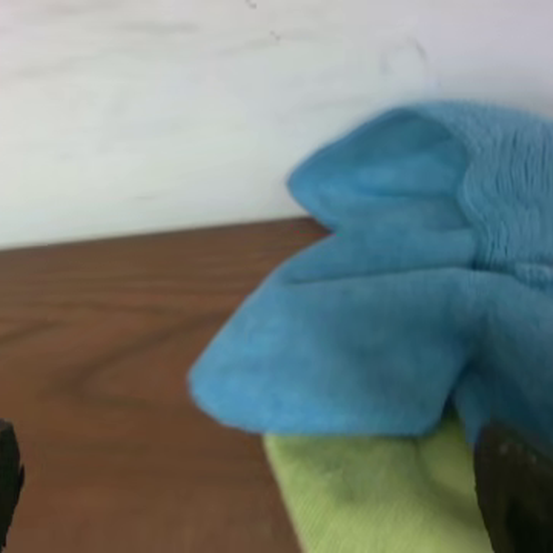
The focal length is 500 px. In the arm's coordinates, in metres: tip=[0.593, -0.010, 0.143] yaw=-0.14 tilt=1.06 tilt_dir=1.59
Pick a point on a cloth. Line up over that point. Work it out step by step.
Cloth: at (509, 246)
Going straight down, the gripper lands at: (328, 544)
Offset right in the image ≈ 0.099 m
Offset up in the image ≈ 0.123 m
Image right, in the arm's axes = (cos(yaw), sin(yaw)) = (cos(-0.14), sin(-0.14)) = (0.990, -0.140)
Image up, in the arm's axes = (-sin(yaw), cos(yaw)) = (0.140, 0.990)
Move = offset right * image right + offset up * image up = 0.099 * (0.990, -0.140) + 0.123 * (0.140, 0.990) = (0.115, 0.108) m
Target = tip + move = (0.593, -0.010) + (0.115, 0.108) = (0.708, 0.098) m
Distance to move = sqrt(0.115^2 + 0.108^2) = 0.158 m
Lined up already (within 0.02 m)? 0.158 >= 0.02, so no
